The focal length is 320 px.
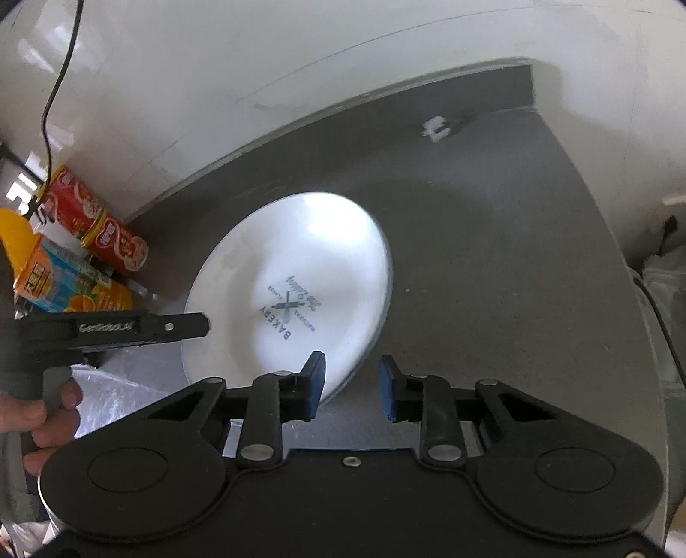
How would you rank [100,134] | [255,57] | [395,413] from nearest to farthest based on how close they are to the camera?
[395,413] < [255,57] < [100,134]

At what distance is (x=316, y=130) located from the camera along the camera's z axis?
279 mm

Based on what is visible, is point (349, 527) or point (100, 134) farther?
point (100, 134)

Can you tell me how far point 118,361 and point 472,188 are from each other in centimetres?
44.3

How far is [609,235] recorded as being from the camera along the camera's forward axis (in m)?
0.161

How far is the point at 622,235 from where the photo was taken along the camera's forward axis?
420mm

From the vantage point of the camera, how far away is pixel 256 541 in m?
0.034

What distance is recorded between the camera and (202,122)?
0.276 meters

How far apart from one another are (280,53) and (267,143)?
0.096m

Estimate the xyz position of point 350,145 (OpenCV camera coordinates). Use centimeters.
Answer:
(-0.2, -13.4, 29.2)

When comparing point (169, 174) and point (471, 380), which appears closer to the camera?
point (471, 380)

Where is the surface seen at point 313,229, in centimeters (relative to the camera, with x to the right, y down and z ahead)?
(-3.0, -4.1, 24.3)

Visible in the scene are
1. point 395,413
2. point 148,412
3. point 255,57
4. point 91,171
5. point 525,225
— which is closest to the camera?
point 148,412

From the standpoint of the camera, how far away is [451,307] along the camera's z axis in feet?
0.625

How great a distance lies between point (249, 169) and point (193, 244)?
0.115m

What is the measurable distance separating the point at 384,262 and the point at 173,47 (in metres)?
0.271

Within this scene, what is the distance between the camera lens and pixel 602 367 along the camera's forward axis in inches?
5.25

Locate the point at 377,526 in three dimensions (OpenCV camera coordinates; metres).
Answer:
(0.004, 0.038, 0.039)

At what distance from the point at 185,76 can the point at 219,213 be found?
6.73 inches

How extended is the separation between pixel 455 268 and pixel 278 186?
21.3 centimetres

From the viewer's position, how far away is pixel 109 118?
24.4 centimetres

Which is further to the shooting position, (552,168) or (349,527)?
(552,168)

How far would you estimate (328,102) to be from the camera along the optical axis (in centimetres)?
26.8
